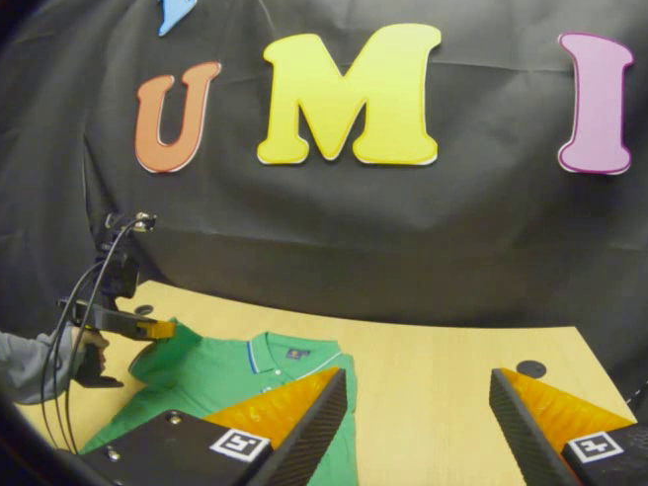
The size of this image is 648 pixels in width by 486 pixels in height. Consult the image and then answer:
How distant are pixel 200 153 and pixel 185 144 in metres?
0.061

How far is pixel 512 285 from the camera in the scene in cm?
51.1

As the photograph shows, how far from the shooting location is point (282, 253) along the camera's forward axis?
2.150 ft

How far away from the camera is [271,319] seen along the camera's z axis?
0.664 metres

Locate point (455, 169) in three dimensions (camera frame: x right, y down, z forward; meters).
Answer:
(0.216, -0.142, 0.484)

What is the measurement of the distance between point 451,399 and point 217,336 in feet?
1.516

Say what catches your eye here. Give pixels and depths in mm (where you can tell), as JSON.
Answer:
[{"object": "shirt", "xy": [219, 374], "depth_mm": 489}, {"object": "grey sleeve", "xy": [17, 360]}]

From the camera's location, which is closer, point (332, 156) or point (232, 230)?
point (332, 156)

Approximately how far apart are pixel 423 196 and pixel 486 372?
360mm

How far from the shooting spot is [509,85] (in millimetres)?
407

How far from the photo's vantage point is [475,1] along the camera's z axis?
0.381 meters

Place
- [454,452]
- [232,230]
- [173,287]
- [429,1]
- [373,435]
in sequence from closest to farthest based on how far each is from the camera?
[454,452], [373,435], [429,1], [232,230], [173,287]

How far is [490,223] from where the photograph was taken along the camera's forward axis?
0.486 metres

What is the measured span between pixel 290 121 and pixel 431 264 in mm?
408

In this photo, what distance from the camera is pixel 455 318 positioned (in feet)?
1.895

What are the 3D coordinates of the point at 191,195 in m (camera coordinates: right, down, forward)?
(-0.321, -0.120, 0.694)

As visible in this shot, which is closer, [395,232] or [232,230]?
[395,232]

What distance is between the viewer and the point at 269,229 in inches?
25.49
